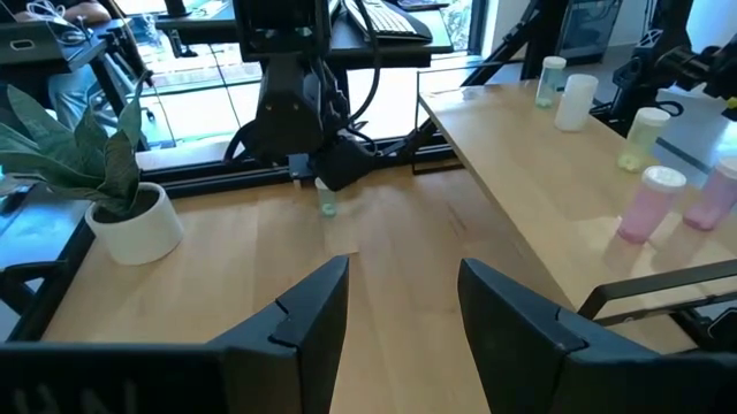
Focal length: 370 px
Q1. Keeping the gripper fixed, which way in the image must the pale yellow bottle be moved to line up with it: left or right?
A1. left

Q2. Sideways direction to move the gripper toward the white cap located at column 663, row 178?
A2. right

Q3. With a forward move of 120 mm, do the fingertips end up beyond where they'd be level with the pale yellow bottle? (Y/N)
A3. N

